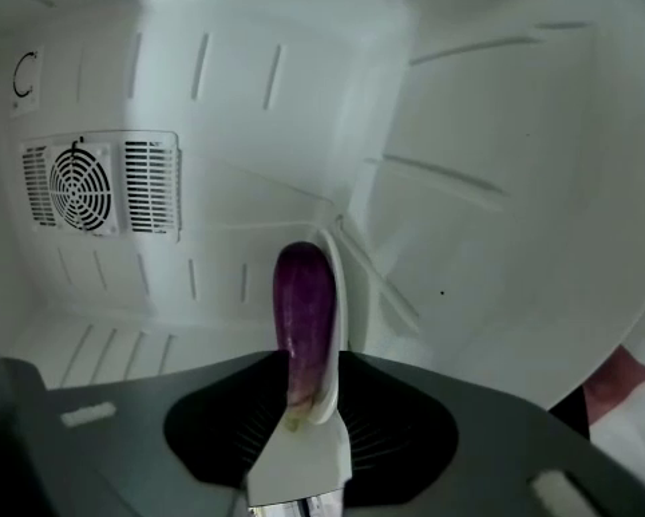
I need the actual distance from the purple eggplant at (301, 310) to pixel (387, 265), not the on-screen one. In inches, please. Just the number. 2.5
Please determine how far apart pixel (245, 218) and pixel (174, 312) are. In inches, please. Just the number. 6.3
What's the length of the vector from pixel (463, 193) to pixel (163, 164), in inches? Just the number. 8.5
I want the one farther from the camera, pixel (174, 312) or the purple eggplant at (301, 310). pixel (174, 312)
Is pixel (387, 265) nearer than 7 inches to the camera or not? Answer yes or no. yes
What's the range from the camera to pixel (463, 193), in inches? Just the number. 3.1
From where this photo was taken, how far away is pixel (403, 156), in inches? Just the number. 4.4
